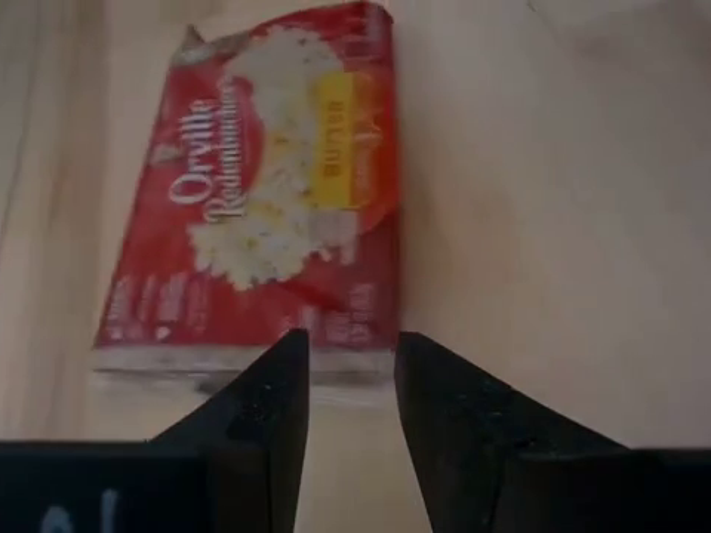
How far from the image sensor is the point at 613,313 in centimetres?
15.0

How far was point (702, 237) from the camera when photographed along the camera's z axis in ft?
0.516

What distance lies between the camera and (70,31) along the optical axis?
0.874 ft

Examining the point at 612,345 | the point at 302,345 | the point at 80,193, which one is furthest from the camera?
the point at 80,193

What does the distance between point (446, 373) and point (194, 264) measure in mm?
106

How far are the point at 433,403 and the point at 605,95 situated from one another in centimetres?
16.1

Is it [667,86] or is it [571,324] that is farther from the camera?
[667,86]

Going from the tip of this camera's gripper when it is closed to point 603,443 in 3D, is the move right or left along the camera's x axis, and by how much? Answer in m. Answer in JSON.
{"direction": "right", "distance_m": 0.030}

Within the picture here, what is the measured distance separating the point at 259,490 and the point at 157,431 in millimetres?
113

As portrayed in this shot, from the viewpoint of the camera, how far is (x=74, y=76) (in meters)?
0.246

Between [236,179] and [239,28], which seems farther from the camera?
[239,28]

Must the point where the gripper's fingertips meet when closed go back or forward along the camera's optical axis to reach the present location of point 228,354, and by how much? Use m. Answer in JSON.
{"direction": "forward", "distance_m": 0.033}

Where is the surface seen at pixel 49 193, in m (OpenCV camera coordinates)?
(-0.139, -0.033, 0.207)

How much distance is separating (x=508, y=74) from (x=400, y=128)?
0.164 feet

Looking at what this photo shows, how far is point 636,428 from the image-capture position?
134 mm

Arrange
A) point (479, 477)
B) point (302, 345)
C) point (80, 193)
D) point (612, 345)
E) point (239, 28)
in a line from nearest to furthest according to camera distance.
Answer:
point (479, 477)
point (302, 345)
point (612, 345)
point (80, 193)
point (239, 28)

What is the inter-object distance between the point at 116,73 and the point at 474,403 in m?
0.253

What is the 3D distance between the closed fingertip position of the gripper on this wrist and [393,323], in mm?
35

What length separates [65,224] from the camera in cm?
19.7

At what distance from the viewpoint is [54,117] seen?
0.232m

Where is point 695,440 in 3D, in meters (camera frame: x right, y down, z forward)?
(0.088, 0.045, 0.131)

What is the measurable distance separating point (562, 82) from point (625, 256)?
79mm

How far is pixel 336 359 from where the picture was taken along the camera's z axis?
140 mm

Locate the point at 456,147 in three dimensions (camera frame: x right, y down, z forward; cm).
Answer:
(3.8, -4.5, 18.7)

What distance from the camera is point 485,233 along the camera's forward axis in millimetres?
168

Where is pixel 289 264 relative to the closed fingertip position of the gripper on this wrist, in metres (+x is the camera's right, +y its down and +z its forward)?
(-0.022, -0.021, 0.044)

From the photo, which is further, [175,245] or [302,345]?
[175,245]
